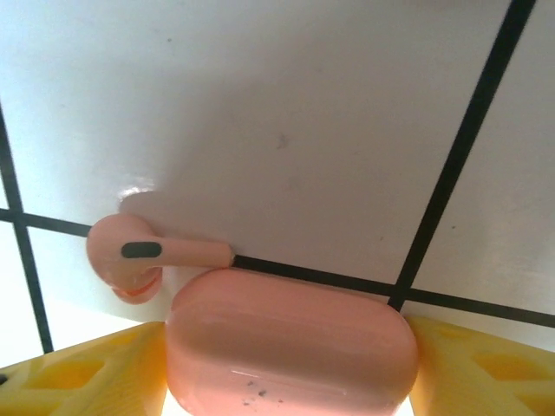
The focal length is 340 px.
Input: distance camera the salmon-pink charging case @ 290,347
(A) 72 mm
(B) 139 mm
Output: (A)
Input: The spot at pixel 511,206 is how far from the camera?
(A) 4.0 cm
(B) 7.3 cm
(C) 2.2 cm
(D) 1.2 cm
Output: (B)
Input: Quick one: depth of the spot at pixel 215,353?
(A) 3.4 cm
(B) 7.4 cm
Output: (B)
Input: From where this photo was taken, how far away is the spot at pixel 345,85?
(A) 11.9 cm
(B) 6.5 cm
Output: (B)
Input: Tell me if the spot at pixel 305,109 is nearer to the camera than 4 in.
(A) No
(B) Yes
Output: (B)
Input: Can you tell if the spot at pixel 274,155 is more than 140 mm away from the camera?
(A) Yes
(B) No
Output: (B)
